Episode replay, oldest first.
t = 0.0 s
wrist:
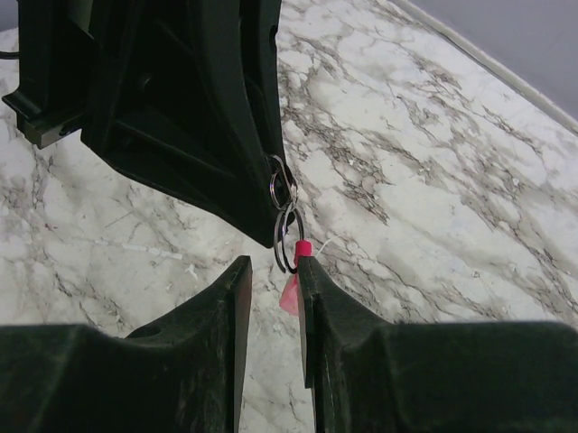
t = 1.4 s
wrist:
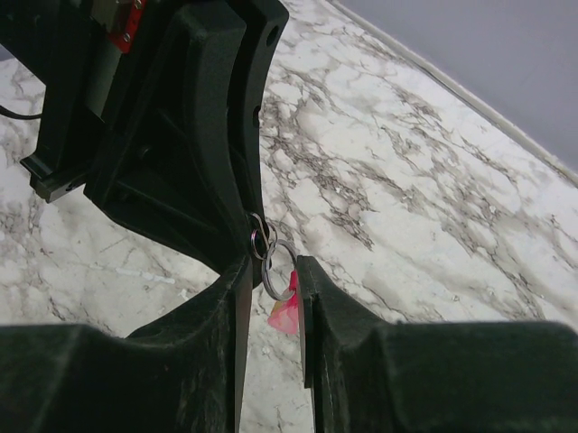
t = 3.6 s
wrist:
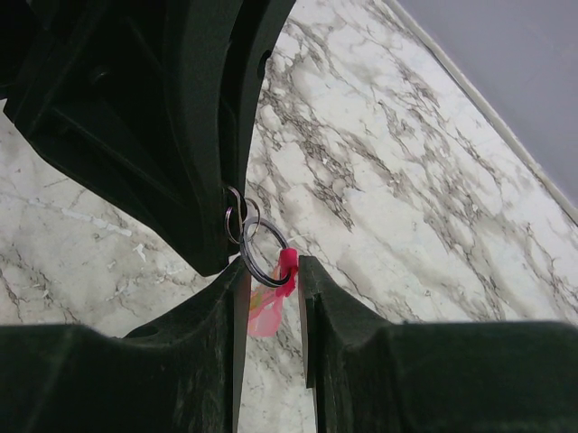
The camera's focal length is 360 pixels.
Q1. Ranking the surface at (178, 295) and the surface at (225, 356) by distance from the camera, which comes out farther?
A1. surface at (178, 295)

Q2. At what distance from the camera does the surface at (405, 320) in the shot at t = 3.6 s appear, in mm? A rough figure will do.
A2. 358

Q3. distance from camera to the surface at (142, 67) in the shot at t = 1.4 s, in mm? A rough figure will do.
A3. 101

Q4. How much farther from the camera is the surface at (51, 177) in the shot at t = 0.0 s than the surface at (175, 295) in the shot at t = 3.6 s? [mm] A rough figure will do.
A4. 85

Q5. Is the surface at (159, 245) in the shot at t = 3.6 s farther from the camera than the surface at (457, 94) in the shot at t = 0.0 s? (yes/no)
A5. no

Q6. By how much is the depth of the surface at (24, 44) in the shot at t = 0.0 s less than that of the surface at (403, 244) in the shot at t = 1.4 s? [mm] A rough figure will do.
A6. 316

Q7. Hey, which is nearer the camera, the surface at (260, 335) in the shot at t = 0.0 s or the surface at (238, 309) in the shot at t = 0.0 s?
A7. surface at (238, 309) in the shot at t = 0.0 s

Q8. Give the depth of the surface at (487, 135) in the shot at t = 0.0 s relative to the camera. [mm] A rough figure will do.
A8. 472

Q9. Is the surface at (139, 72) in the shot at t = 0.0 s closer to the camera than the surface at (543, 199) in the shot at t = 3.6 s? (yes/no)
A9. yes

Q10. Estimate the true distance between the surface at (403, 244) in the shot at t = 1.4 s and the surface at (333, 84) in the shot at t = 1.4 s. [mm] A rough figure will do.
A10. 302

